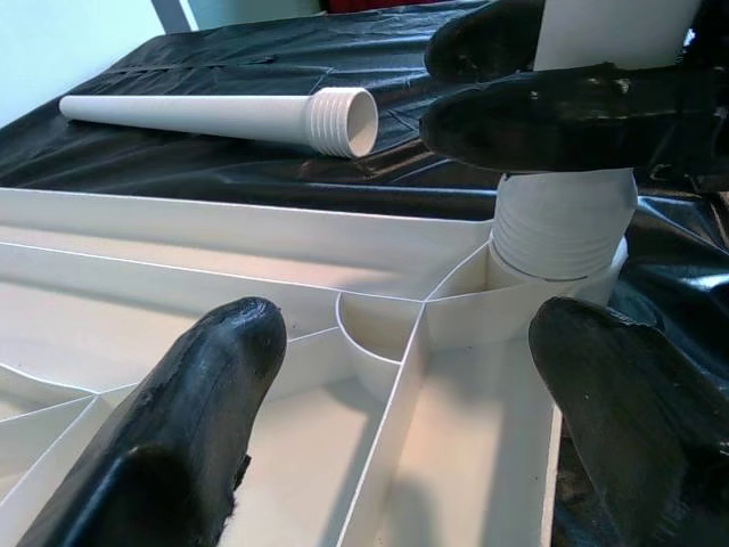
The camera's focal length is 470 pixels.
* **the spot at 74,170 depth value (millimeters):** 382
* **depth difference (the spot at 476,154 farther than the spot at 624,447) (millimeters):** 56
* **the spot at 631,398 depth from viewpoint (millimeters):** 68
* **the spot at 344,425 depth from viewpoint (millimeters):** 162
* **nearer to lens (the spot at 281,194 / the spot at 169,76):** spot at 281,194
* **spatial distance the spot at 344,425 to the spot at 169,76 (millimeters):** 526
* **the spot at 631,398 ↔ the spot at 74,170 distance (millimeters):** 435
